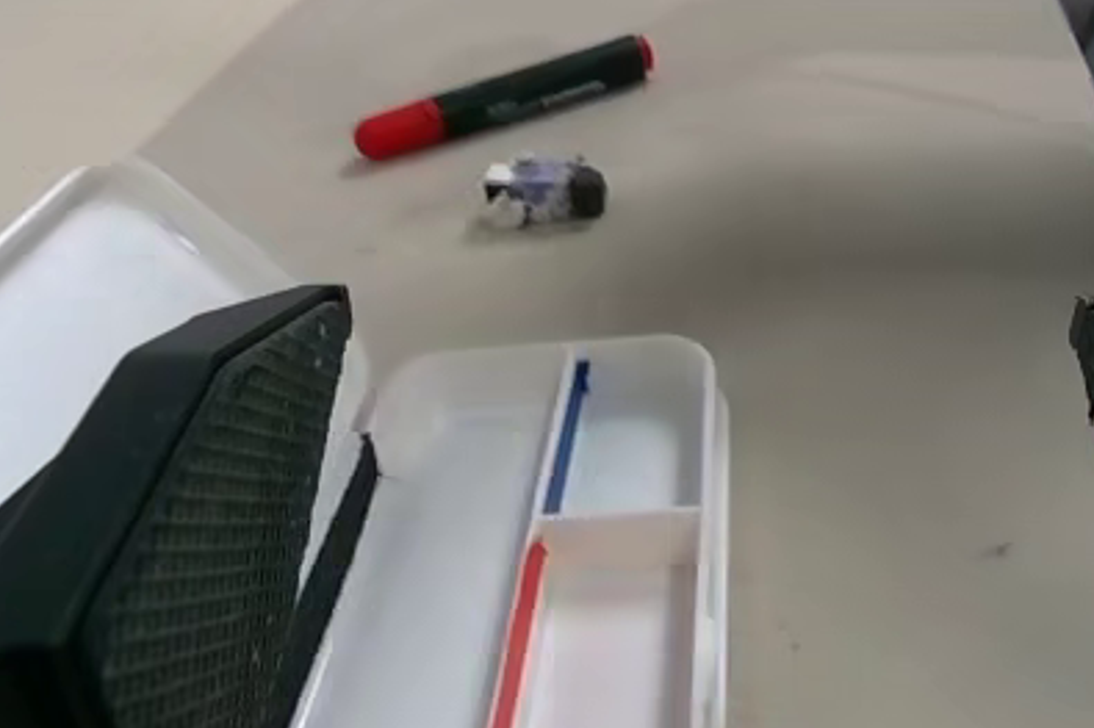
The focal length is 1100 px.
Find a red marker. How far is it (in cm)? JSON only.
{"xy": [621, 62], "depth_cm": 45.0}
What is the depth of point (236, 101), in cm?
49.2
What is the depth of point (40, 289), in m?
0.209
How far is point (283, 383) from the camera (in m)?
0.086
